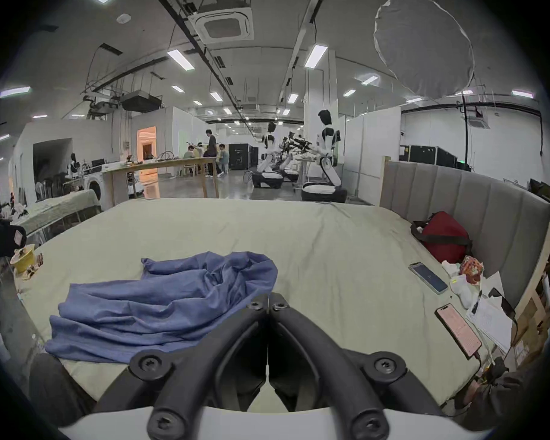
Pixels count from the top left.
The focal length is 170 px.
(1) Determine the additional camera distance of the surface at [206, 98] over the surface at [162, 103].
a) 0.19 metres
b) 1.12 metres
c) 0.35 metres
d) 0.62 metres
Solution: b)
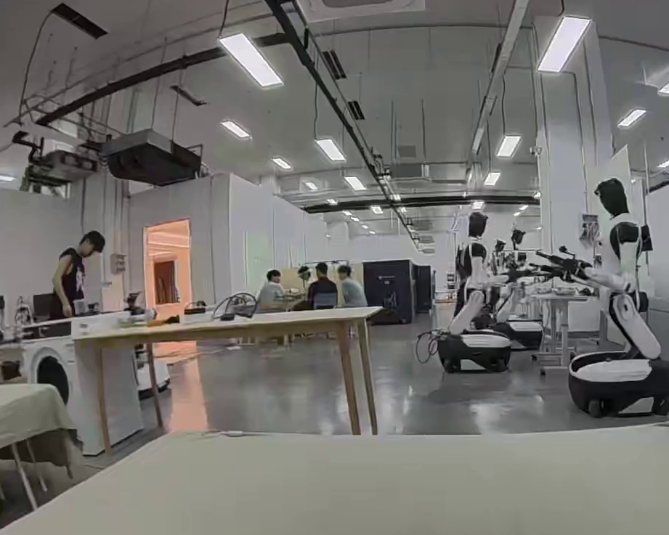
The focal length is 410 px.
(2) Determine the additional camera distance of the surface at [459, 359] over the surface at [601, 189].
a) 1.35 metres
b) 2.54 metres
c) 4.76 metres
Solution: a)
